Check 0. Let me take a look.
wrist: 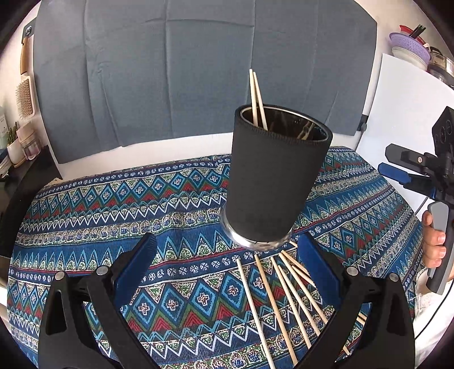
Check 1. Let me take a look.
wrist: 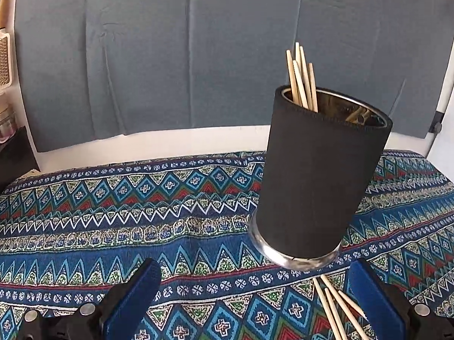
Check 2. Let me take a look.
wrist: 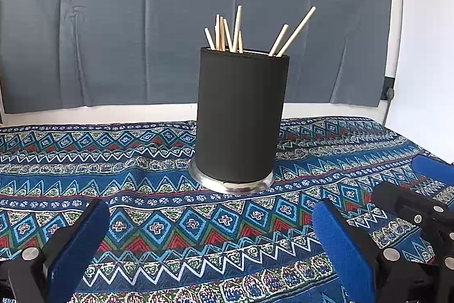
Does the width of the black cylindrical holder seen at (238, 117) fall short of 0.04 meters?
No
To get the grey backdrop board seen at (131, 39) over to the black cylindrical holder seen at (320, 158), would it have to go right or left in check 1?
Right
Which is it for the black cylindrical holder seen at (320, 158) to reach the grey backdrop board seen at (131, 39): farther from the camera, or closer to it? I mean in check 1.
Farther
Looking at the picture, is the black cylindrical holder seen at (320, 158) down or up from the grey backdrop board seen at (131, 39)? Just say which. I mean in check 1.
Down
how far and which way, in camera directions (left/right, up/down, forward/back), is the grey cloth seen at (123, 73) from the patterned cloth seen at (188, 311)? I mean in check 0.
Left: 0.188 meters; up: 0.395 meters; forward: 0.126 meters
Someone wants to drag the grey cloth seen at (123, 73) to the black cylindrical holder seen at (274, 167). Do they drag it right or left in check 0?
Right
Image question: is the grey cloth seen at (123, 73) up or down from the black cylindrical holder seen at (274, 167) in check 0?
Up
